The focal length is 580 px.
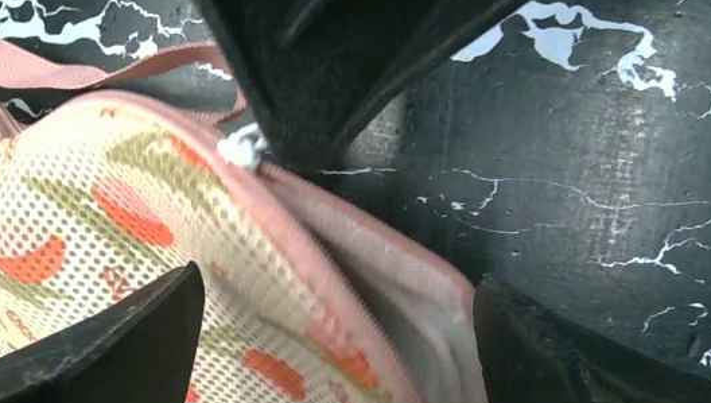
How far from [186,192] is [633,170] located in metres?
0.160

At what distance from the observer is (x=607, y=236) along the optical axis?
0.214 m

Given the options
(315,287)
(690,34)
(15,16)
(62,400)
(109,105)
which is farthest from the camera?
(15,16)

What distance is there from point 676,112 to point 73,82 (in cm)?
23.8

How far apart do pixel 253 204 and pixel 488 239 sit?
0.123 metres

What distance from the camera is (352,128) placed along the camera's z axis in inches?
4.58

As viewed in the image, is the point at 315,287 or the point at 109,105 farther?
the point at 109,105

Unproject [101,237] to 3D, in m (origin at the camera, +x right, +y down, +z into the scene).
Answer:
(-0.071, 0.010, 0.160)

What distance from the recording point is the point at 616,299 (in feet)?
0.705

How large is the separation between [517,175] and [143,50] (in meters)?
0.163

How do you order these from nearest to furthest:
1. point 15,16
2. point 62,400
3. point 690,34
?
point 62,400, point 690,34, point 15,16

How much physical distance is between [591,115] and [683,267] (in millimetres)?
64

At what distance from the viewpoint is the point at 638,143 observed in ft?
0.691

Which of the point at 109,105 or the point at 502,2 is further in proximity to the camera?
the point at 109,105

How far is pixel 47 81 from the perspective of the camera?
249 mm

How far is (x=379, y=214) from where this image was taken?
0.230 m

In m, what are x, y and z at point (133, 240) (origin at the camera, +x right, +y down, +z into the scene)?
(-0.061, 0.011, 0.158)

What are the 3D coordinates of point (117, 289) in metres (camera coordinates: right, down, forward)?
(-0.069, 0.025, 0.166)

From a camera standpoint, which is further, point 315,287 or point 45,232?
point 45,232

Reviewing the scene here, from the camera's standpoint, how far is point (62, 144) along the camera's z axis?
0.504 ft

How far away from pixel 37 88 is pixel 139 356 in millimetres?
196

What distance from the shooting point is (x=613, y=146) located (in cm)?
21.2

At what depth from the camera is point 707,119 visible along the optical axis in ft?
0.675
